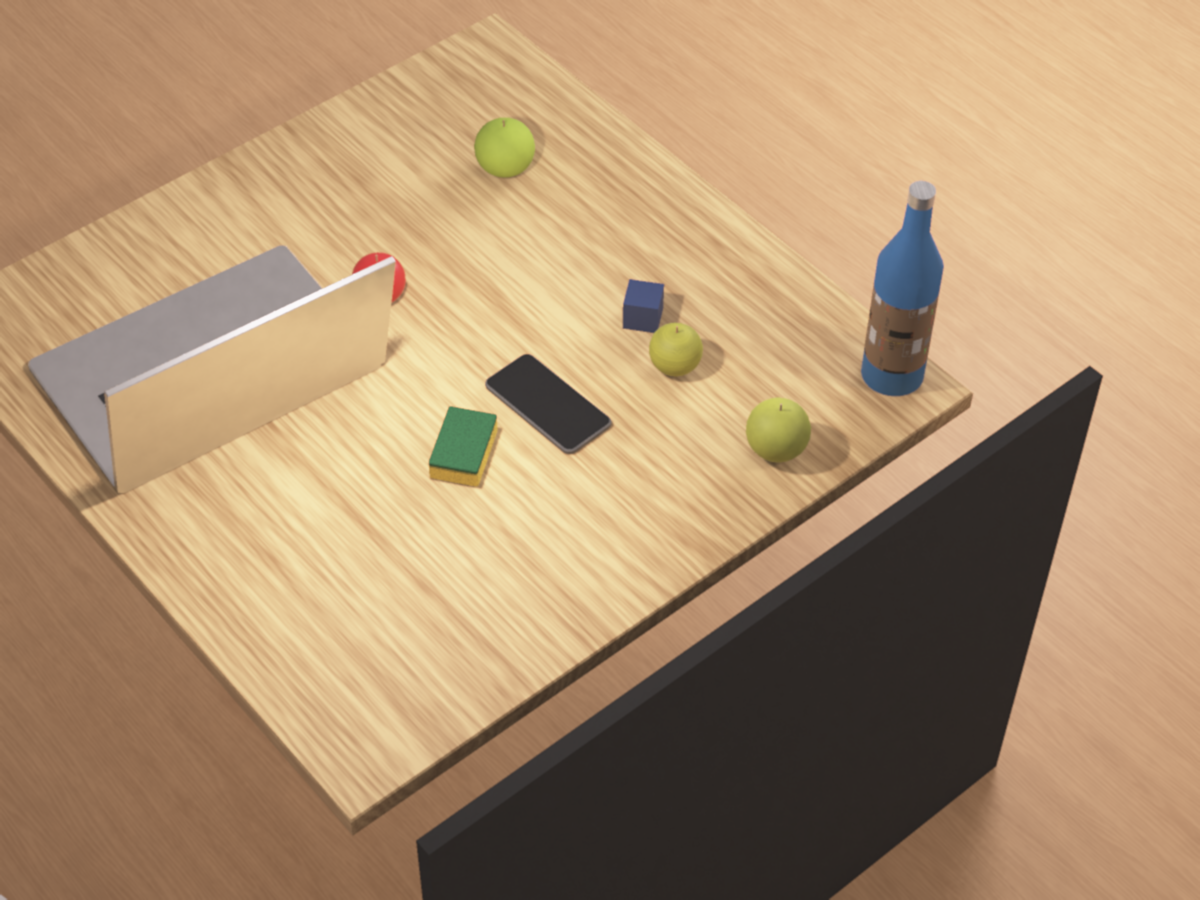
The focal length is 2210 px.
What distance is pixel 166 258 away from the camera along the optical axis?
2781 millimetres

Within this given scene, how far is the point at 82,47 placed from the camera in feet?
13.267

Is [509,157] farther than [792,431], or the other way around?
[509,157]

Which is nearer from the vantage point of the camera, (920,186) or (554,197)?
(920,186)

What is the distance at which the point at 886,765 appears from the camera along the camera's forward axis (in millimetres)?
2767

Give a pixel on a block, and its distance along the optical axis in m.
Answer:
[643,306], 2.674 m

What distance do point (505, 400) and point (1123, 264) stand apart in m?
1.489

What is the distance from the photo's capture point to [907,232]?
2.471 metres

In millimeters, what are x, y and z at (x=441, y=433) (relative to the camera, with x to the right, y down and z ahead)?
(-183, -19, 2562)

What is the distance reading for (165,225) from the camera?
2.819 meters

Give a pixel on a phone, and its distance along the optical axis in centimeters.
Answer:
(548,403), 262.0 centimeters

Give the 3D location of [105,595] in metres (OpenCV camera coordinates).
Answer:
(-0.726, 0.214, 3.253)

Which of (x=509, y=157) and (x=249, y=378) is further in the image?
(x=509, y=157)

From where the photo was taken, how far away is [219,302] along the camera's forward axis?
271.6cm

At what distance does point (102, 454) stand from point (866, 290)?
1.525m

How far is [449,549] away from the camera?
98.04 inches

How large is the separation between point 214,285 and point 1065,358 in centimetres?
148.5

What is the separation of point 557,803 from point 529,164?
0.989 meters

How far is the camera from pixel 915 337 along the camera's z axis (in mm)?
2566
